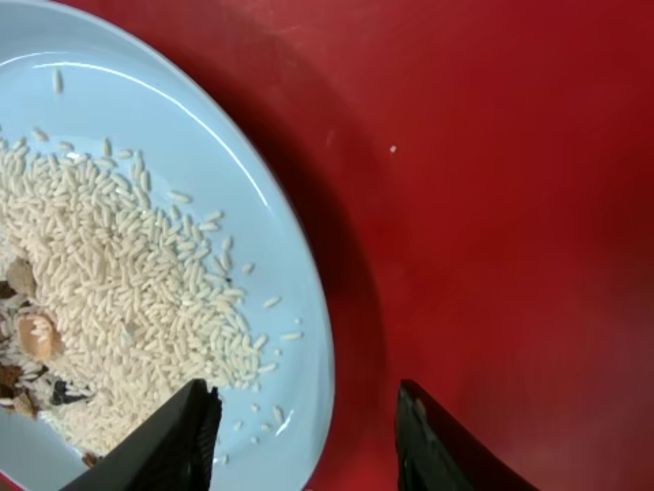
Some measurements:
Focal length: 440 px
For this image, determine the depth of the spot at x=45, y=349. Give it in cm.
15.2 centimeters

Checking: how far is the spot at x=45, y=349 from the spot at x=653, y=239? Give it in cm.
18.7 centimeters

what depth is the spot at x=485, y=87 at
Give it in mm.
106 millimeters

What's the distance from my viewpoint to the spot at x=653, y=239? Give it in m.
0.107 meters

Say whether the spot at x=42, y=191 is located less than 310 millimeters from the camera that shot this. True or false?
true

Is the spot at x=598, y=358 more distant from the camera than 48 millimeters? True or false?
true

